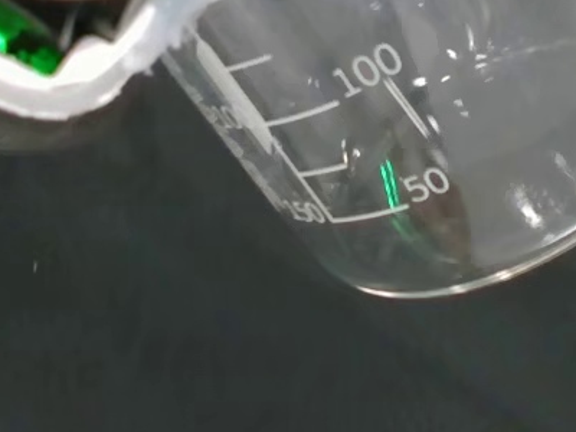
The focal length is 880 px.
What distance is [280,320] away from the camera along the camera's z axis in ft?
0.882

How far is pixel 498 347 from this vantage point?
0.290 m

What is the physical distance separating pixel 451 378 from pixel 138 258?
0.106 m

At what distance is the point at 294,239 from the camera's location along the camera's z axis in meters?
0.275

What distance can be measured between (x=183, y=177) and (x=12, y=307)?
0.062m

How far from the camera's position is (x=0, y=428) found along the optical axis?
240 mm

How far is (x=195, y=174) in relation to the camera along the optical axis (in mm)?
269

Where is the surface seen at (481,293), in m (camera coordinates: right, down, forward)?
(0.064, 0.025, 0.291)

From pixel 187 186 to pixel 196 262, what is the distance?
0.077ft

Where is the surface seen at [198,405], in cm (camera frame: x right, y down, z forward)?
(-2.6, 5.5, 25.6)

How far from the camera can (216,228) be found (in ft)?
0.880

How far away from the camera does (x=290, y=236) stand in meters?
0.275

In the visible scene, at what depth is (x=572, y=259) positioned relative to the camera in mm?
305

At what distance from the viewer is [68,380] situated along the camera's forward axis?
0.811 feet

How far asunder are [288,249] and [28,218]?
0.078 meters

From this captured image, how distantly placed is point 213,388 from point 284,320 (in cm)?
3.0

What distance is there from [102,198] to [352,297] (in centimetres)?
8.3

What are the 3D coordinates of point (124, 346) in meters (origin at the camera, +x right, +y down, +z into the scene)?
(-0.047, 0.037, 0.253)
